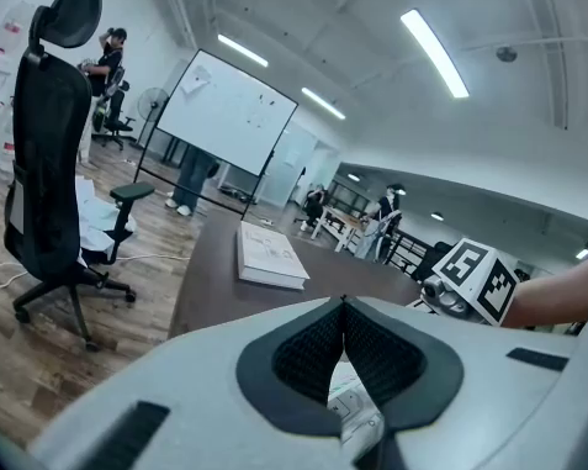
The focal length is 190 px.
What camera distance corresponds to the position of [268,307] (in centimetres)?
38.4

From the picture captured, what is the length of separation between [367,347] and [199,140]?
7.060ft

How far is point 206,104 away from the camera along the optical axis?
1567 millimetres

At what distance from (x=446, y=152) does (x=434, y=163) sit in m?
0.31

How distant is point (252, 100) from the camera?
1619mm

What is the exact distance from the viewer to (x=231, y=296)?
1.201 feet

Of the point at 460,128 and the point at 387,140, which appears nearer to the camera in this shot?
the point at 460,128

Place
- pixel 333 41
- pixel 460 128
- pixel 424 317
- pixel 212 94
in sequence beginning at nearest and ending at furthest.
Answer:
pixel 424 317
pixel 212 94
pixel 460 128
pixel 333 41

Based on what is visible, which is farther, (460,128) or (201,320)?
(460,128)

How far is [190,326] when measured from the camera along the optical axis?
10.38 inches

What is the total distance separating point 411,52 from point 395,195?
8.161ft

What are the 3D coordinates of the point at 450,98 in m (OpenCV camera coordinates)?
(2.792, -2.499, 2.083)

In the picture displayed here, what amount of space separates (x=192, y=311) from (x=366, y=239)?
258.7cm

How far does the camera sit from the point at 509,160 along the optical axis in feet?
4.63

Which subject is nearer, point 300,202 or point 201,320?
point 201,320

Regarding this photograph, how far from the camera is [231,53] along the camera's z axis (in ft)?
11.37

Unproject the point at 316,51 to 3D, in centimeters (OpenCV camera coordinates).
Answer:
(27.0, -405.8, 298.5)

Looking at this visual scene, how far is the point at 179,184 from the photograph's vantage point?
79.13 inches

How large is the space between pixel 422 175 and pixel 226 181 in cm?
448.4

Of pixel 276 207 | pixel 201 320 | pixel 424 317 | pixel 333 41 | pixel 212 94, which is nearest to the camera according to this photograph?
pixel 424 317

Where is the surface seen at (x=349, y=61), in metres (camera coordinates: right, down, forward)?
(0.988, -3.649, 2.799)

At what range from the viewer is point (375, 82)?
2968 mm

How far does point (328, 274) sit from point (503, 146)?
3.33 meters
